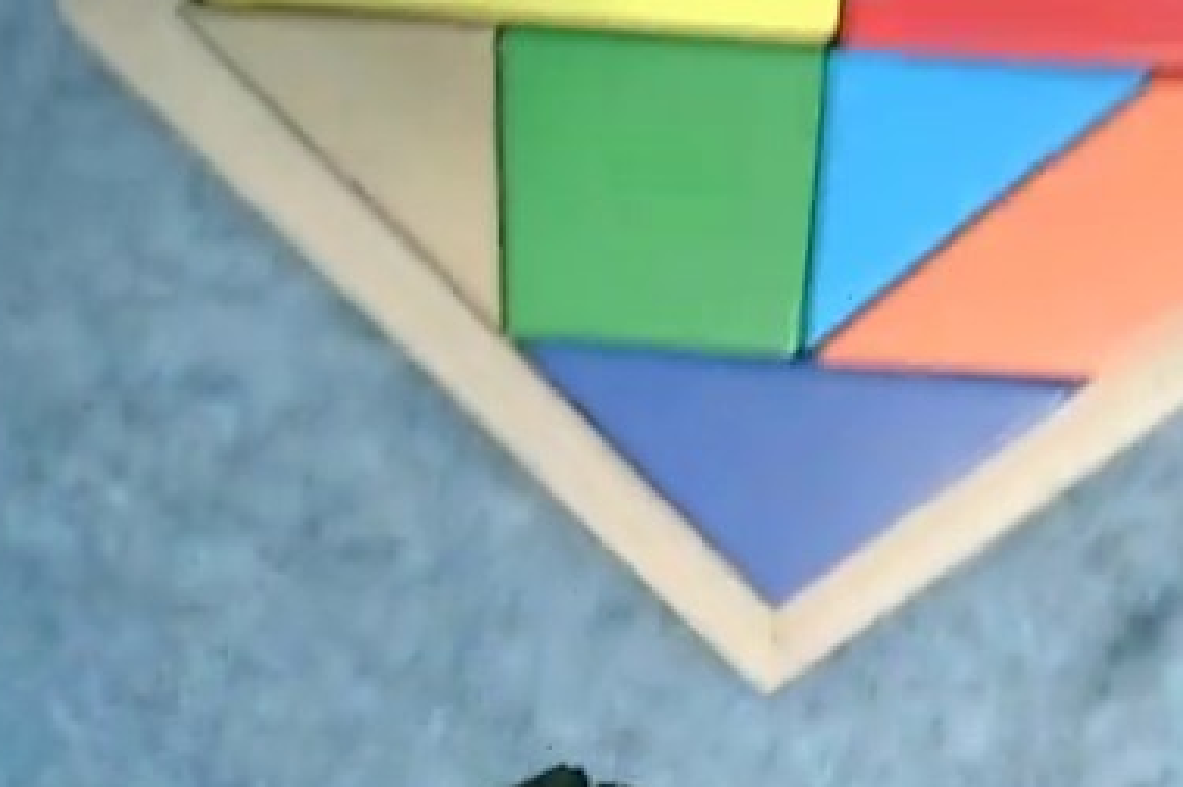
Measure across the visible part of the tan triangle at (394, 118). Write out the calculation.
Real span ≈ 2.4 cm
Opposite edges: (340, 172), (485, 29)
Apparent span = √((485 − 340)² + (172 − 29)²) = 204 px
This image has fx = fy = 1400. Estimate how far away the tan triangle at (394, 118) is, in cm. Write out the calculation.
Distance from the camera = focal length × real span / apparent span = 1400 × 2.4 / 204 = 16.5 cm
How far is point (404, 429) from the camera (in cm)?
18.8
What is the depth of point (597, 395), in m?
0.17
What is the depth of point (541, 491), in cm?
19.1
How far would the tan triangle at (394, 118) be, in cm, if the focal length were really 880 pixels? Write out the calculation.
Distance from the camera = focal length × real span / apparent span = 880 × 2.4 / 204 = 10.4 cm
